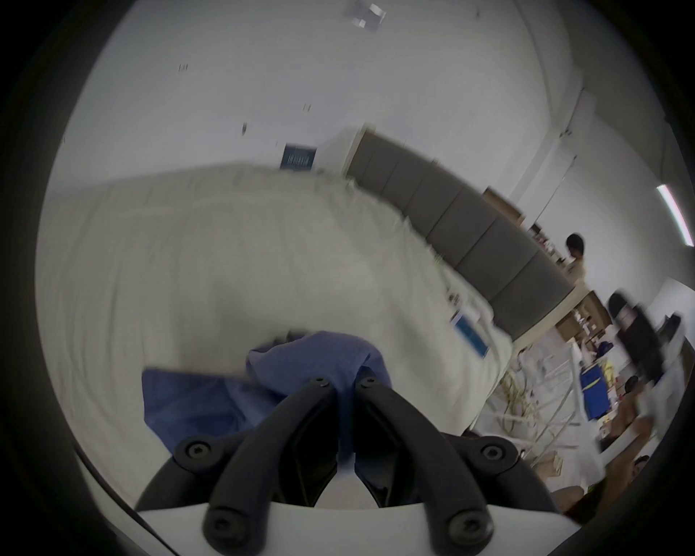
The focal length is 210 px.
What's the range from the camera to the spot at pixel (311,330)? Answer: 0.345 meters
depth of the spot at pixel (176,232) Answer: 0.359 meters
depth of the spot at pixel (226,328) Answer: 0.285 meters
